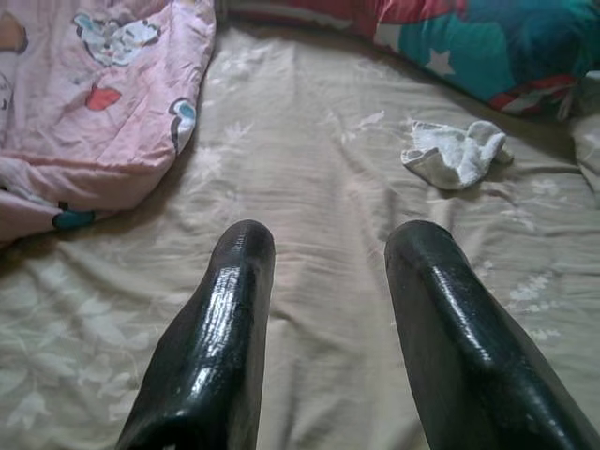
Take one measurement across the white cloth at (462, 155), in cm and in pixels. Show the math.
Real size: about 18.3 cm
Edge pixels: (401, 155), (512, 155)
Apparent size = 512 - 401 = 111 px
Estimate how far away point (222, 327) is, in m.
0.060
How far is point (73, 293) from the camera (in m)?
0.381
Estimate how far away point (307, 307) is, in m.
0.388
